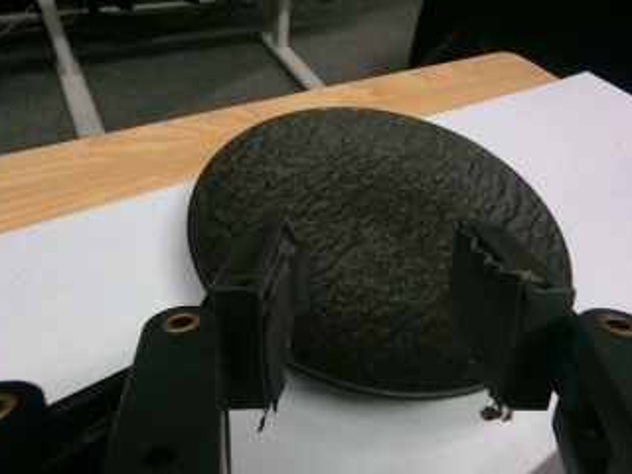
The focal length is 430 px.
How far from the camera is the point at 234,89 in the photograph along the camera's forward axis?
1.552 metres

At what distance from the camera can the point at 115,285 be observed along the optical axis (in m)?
0.217

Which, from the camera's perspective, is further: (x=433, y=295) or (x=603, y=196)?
(x=603, y=196)

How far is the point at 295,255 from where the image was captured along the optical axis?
0.335 feet

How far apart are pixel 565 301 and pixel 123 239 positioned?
222mm

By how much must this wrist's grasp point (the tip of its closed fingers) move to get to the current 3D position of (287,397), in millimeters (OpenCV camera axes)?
(-27, 68, 76)

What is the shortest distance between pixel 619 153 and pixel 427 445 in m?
0.317

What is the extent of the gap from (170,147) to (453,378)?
0.253 meters

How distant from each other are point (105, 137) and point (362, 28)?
198.8cm

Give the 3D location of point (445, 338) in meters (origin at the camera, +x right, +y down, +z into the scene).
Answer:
(0.061, 0.048, 0.201)

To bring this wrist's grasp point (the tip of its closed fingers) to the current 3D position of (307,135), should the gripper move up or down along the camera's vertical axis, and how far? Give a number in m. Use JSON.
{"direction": "up", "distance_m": 0.069}

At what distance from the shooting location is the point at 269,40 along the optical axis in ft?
5.862

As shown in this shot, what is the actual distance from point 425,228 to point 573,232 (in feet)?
0.367

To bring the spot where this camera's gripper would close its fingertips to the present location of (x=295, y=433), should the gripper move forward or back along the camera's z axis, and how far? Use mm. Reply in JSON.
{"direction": "forward", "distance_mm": 67}

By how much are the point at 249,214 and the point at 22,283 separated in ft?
0.376

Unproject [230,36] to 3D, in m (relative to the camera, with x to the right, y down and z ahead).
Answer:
(-0.359, -0.842, 1.812)

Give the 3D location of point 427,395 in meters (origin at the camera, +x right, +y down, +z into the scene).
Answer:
(0.046, 0.065, 0.173)

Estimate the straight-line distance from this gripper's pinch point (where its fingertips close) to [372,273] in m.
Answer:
0.118

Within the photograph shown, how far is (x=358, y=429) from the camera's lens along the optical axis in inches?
7.14

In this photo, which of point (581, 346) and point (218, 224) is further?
point (218, 224)

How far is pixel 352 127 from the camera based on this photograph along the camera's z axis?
11.59 inches

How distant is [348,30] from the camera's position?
6.595 feet

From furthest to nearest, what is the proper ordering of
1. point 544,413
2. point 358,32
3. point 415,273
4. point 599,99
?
point 358,32 > point 599,99 > point 415,273 > point 544,413

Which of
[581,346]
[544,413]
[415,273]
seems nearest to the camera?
[581,346]

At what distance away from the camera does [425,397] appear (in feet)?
0.568

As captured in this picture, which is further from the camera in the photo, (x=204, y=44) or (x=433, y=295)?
(x=204, y=44)

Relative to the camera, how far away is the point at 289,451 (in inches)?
6.83
